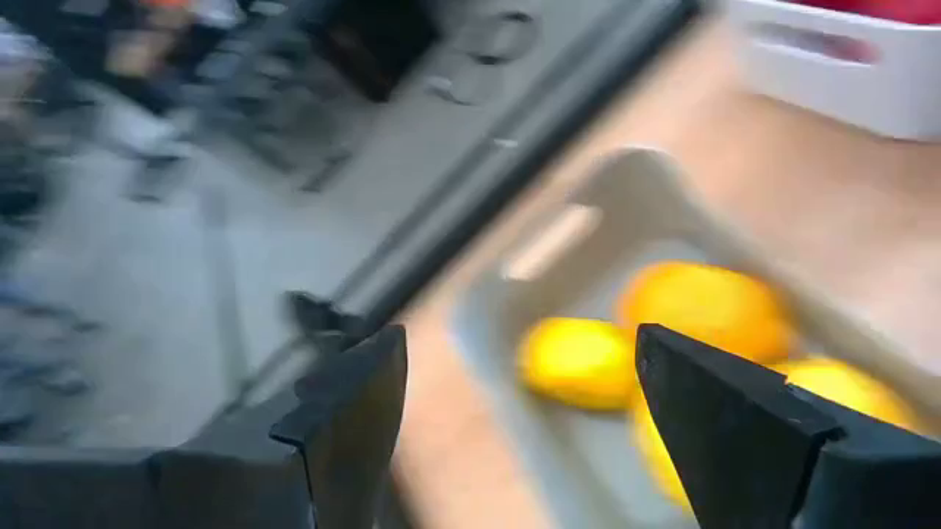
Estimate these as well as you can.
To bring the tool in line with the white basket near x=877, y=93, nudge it right.
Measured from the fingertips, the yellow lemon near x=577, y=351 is 15cm away.
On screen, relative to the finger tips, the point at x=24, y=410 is lower.
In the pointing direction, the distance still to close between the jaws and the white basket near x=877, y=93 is 15cm.
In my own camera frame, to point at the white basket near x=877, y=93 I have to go up.
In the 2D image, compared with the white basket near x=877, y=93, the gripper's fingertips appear lower.
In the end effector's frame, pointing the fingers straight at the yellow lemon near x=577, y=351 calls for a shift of 4cm to the right and 7cm down.
